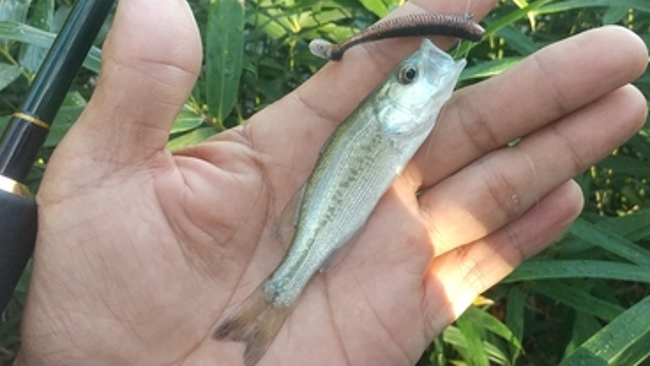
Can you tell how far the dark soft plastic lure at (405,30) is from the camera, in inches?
~15.0 in

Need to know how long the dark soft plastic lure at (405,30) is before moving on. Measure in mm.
~47 mm

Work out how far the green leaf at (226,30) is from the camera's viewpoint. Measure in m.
~0.407 m

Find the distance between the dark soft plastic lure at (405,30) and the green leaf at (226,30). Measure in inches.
~2.4 in

